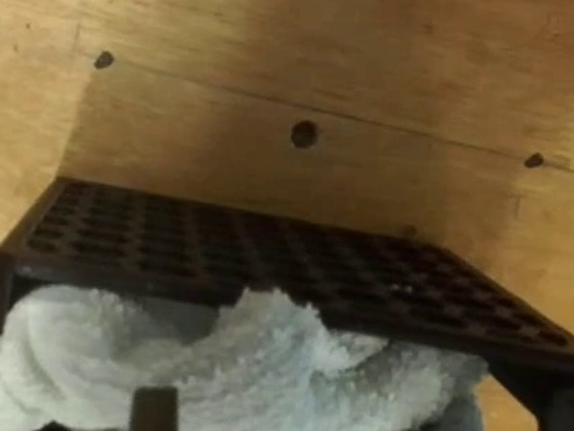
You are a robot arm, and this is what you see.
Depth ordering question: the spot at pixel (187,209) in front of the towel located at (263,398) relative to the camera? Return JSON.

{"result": false}

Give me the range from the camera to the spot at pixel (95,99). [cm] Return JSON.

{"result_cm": 33.1}

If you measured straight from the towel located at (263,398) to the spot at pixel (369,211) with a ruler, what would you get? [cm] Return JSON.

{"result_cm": 16.5}

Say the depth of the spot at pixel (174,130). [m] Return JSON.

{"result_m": 0.336}

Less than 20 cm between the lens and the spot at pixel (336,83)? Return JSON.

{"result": false}

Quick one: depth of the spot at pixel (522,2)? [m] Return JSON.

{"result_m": 0.343}

